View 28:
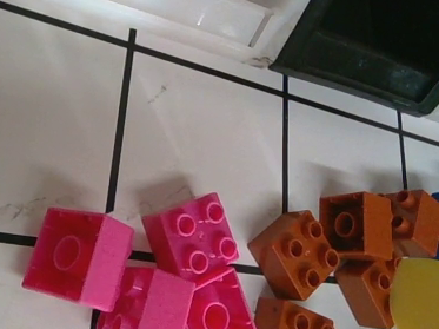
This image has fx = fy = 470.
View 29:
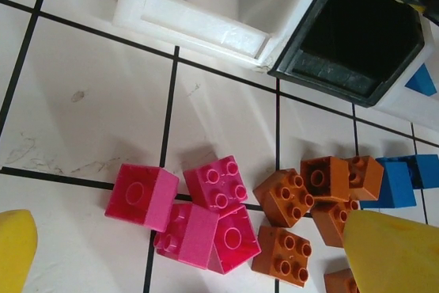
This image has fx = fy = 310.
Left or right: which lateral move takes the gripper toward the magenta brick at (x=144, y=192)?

Left

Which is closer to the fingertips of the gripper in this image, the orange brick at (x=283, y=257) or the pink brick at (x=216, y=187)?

The pink brick

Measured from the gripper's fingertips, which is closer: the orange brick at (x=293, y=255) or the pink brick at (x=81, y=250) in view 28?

The pink brick

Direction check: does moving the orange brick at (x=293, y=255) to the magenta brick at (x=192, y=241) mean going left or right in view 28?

Left

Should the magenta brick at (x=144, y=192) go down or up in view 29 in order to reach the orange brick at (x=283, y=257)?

Down

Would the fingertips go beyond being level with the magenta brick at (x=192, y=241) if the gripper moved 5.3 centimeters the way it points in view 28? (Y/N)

N

